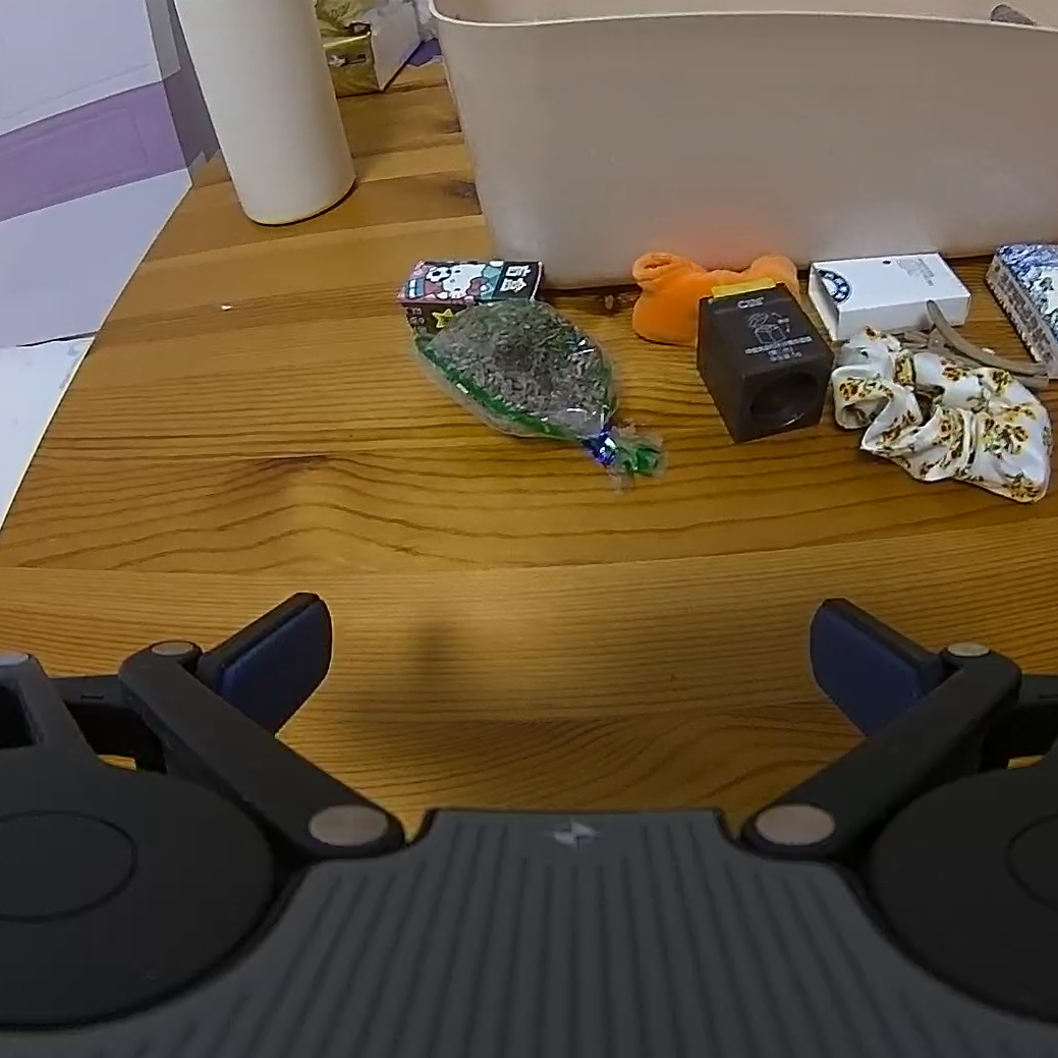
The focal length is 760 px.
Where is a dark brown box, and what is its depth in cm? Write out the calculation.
Pixel: (762, 352)
Endpoints: (748, 291), (781, 432)
Apparent size = sqrt((781 - 748)^2 + (432 - 291)^2) = 145 px
Physical size: about 4.7 cm
Depth = focal length * physical size / apparent size = 760 * 4.7 / 145 = 24.6 cm
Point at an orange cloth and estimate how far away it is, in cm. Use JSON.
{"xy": [676, 283], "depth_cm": 26.3}
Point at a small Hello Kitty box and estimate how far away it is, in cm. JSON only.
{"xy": [1056, 297], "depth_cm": 24.9}
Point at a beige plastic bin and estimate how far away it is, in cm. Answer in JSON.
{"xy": [716, 86], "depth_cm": 22.3}
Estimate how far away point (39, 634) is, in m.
0.208
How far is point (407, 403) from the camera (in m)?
0.267
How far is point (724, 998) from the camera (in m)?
0.040
